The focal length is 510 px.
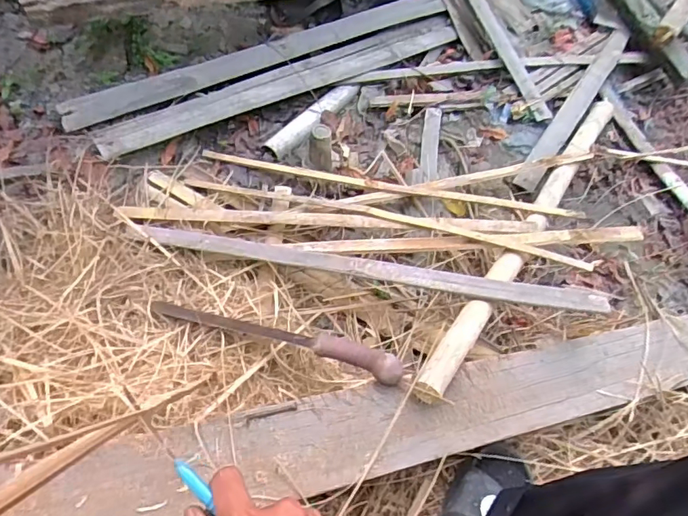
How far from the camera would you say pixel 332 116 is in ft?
3.57

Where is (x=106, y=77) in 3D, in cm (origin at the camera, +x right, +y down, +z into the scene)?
(-50.1, -37.9, 106.4)

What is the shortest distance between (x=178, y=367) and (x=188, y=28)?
32.78 inches

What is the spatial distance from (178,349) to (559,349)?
0.54 meters

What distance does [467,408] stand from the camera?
2.096ft

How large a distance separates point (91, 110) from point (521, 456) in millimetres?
970

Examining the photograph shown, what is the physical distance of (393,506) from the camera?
659 millimetres

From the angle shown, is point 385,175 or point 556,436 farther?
point 385,175

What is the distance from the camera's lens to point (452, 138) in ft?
3.52

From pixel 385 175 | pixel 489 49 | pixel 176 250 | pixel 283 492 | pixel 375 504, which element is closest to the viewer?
pixel 283 492

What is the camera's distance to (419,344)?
0.79 m

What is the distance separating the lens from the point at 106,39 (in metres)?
1.09

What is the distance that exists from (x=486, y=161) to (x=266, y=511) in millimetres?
907

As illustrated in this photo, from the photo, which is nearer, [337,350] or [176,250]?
[337,350]

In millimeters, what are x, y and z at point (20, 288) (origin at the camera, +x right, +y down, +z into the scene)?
(-472, 44, 736)

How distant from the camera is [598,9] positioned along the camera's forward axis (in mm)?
1343

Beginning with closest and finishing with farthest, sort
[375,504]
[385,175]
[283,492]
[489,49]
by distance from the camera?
1. [283,492]
2. [375,504]
3. [385,175]
4. [489,49]

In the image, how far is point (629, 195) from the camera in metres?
1.04

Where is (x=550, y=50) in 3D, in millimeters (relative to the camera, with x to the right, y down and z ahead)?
(519, -520, 1268)

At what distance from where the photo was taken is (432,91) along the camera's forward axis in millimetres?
1149

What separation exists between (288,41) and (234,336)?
701 mm

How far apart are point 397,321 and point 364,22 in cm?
77.6
